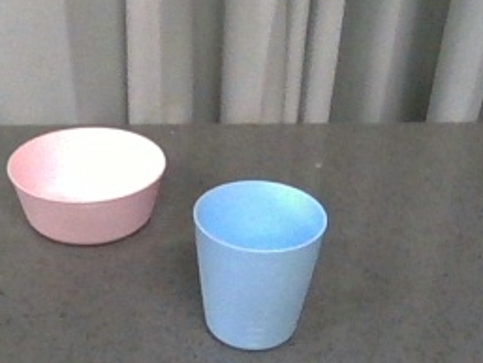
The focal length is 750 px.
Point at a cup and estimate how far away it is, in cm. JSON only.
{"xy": [262, 228], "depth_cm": 47.4}
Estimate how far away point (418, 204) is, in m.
0.612
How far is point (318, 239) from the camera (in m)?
0.416
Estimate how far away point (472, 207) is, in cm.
60.8
